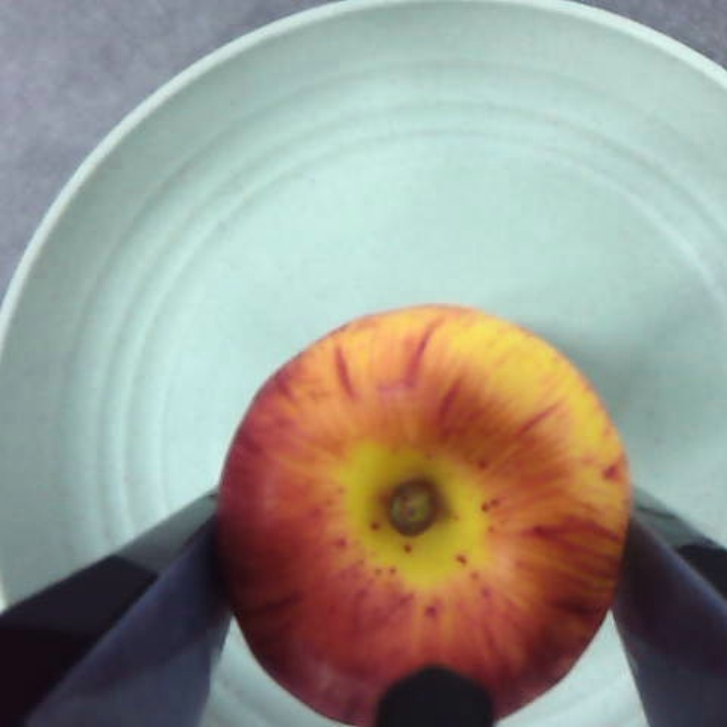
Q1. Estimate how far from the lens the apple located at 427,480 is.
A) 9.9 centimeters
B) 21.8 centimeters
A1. A

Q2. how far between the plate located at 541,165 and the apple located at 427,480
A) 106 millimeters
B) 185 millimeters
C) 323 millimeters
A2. A

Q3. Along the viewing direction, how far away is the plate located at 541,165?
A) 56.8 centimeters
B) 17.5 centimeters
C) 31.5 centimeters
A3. B

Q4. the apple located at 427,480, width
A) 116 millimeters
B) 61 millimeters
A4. B

